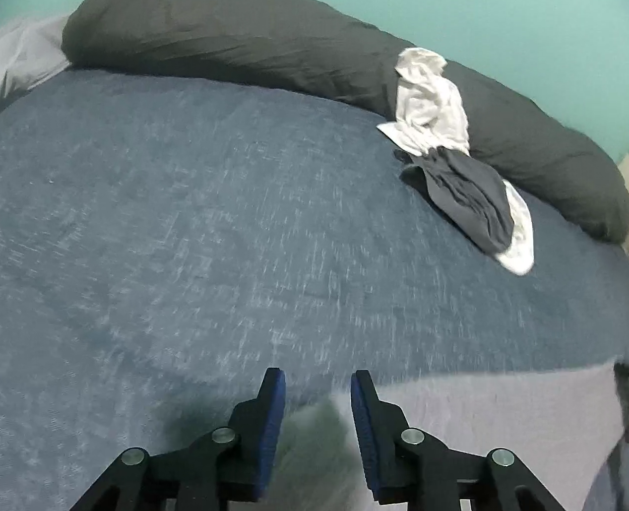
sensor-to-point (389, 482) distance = 0.060m.
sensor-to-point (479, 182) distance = 0.456m.
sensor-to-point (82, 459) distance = 0.121m.
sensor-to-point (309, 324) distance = 0.246m.
